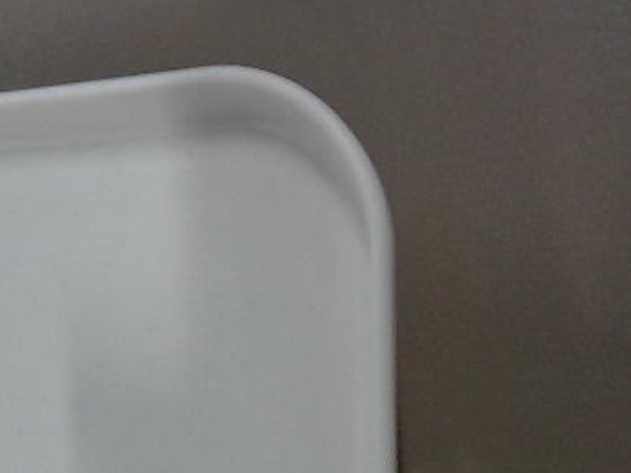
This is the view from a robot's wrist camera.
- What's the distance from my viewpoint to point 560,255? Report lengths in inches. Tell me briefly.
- Maybe 7.6 inches.
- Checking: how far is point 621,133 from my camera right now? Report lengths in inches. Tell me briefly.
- Around 7.5 inches.
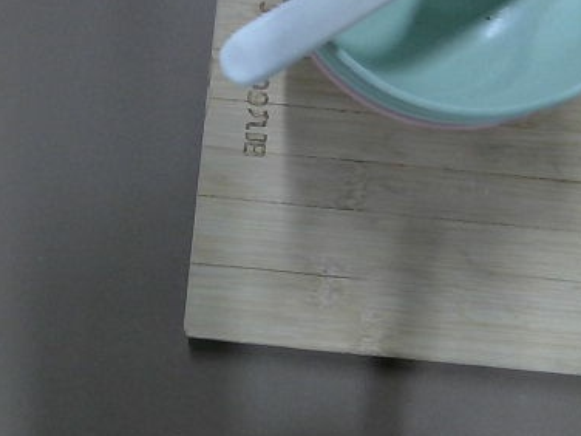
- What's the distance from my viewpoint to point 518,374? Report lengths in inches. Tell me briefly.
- Maybe 12.8 inches.
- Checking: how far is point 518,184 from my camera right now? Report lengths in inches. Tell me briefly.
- Around 12.5 inches.
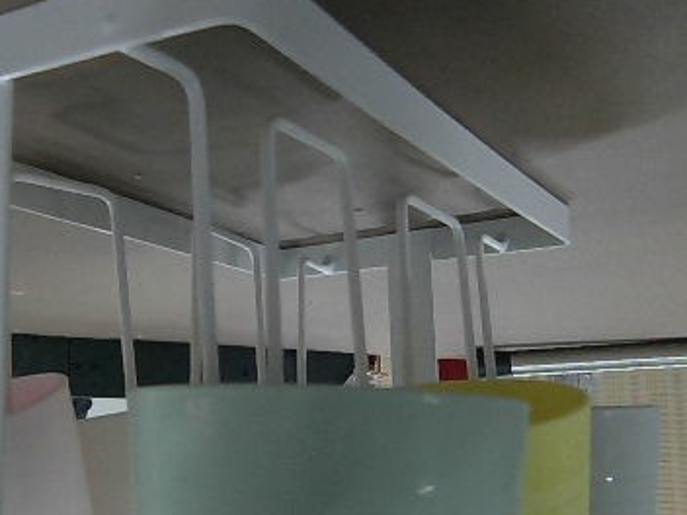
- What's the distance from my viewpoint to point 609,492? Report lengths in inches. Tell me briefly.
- Maybe 10.7 inches.
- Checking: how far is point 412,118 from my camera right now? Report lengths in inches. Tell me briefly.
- Around 8.9 inches.
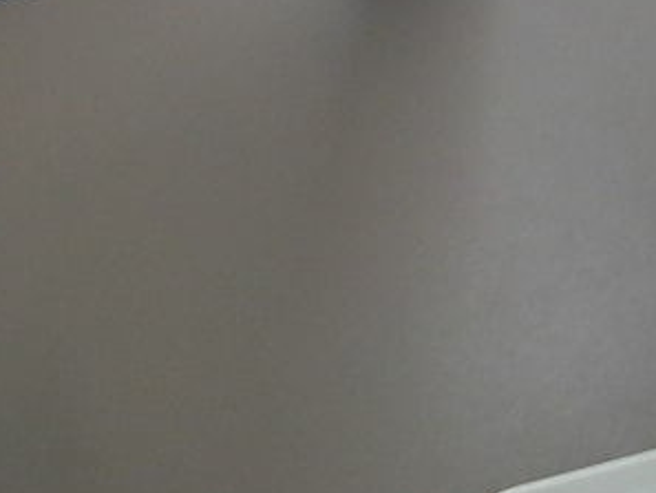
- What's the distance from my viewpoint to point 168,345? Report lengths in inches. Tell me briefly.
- Maybe 16.4 inches.
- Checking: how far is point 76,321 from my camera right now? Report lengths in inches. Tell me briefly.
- Around 16.9 inches.
